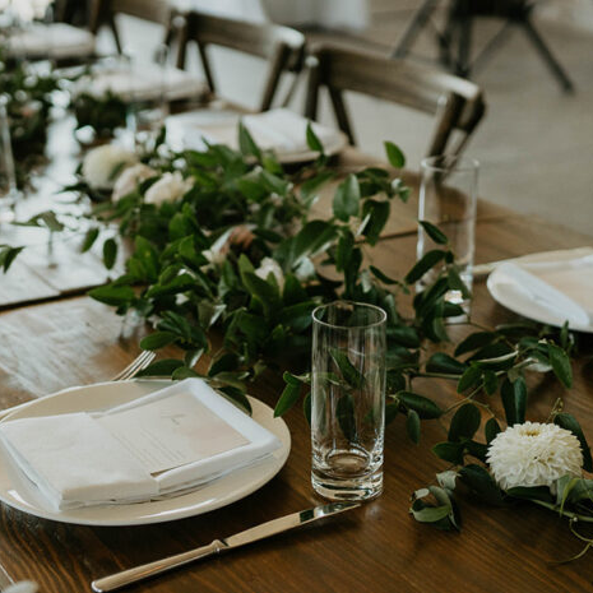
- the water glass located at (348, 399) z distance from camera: 1.39 m
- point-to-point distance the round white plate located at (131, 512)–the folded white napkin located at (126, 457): 0.06 m
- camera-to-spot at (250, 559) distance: 1.35 m
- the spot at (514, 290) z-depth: 1.79 m
